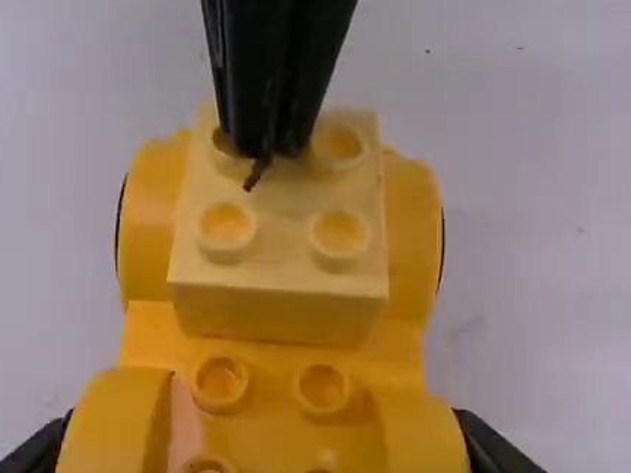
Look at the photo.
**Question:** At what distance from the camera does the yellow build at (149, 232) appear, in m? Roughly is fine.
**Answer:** 0.09m from the camera.

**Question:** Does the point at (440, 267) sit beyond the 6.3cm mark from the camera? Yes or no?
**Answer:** yes

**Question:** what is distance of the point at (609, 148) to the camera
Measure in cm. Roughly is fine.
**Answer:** The point at (609, 148) sits about 16cm away.

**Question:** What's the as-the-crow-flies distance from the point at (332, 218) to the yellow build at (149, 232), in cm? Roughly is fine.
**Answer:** The distance is about 3cm.

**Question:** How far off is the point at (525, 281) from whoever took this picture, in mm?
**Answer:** Estimated at 133mm.

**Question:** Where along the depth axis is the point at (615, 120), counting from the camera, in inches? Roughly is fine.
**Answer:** Looks like 6in.

